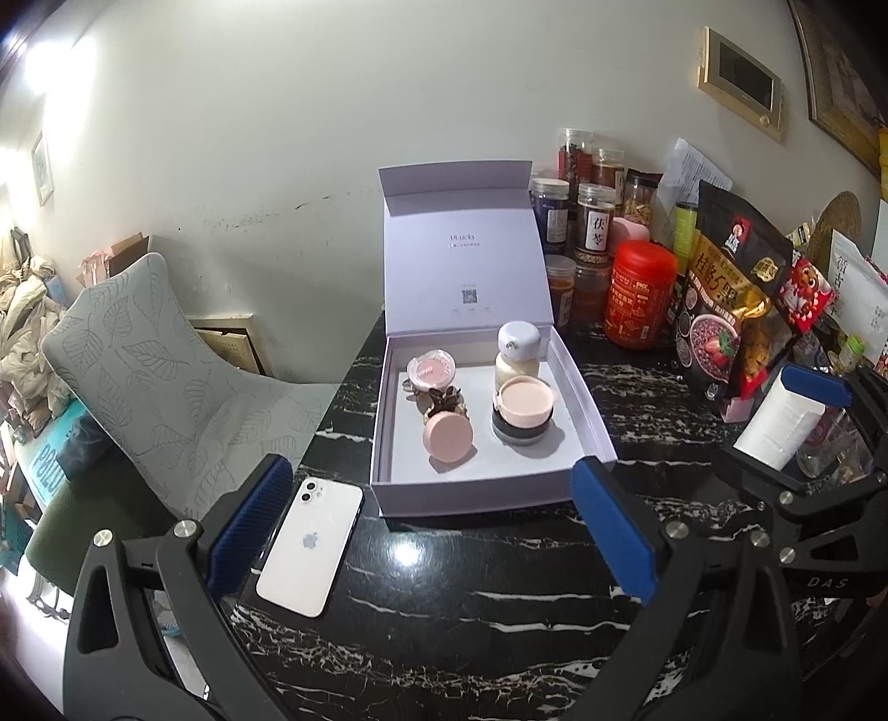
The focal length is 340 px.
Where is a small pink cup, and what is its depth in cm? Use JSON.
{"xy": [429, 370], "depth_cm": 39.5}
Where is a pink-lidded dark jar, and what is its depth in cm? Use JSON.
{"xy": [523, 407], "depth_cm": 33.7}
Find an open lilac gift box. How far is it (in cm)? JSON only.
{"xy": [488, 493], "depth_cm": 28.2}
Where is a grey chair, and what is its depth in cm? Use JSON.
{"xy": [150, 377], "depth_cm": 59.7}
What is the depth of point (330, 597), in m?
0.24
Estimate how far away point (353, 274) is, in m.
0.73
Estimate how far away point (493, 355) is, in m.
0.47
